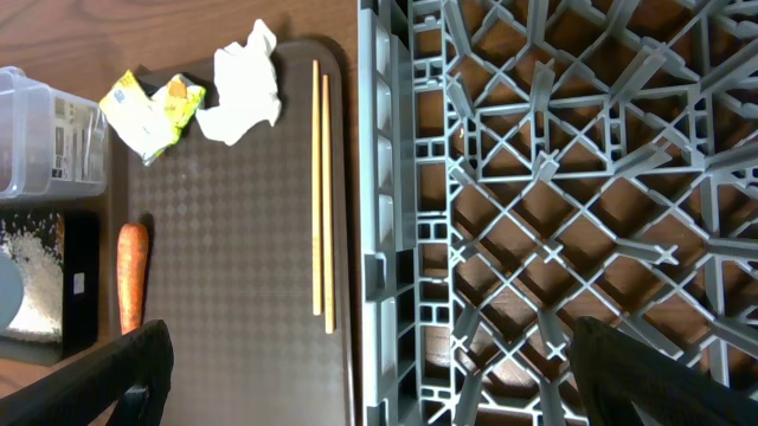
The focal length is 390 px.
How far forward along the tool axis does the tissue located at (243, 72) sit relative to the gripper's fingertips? Around 12.6 inches.
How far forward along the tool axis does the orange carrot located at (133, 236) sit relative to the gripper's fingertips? Around 11.5 inches.
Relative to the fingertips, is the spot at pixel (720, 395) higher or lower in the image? Lower.
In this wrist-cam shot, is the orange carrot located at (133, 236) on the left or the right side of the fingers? Left.
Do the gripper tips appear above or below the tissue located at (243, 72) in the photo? Below.
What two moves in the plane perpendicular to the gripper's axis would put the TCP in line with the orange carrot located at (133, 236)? Left: 10.4 inches and down: 4.9 inches.
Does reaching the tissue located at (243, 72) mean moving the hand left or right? Left.
